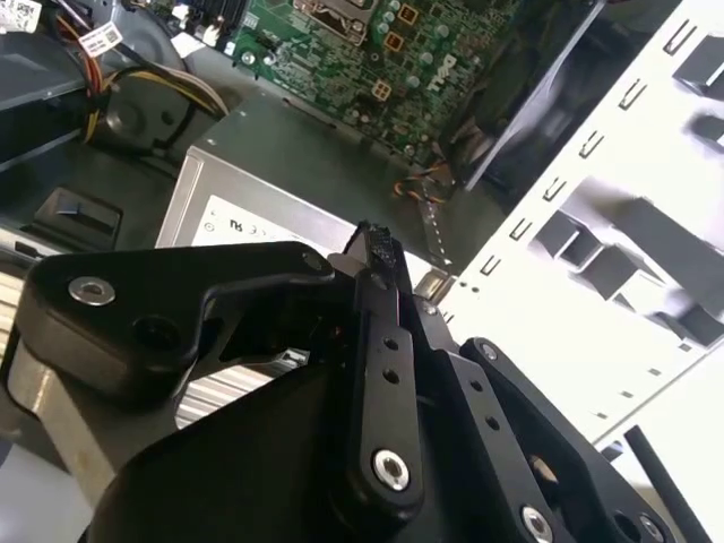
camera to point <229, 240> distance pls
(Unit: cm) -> approximately 22.5 cm
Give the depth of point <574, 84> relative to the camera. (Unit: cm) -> approximately 18.6 cm
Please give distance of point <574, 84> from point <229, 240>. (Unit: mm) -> approximately 172 mm
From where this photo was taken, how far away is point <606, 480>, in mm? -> approximately 83 mm
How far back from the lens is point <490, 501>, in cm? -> approximately 6.6 cm
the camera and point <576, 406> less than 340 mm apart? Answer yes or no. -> no
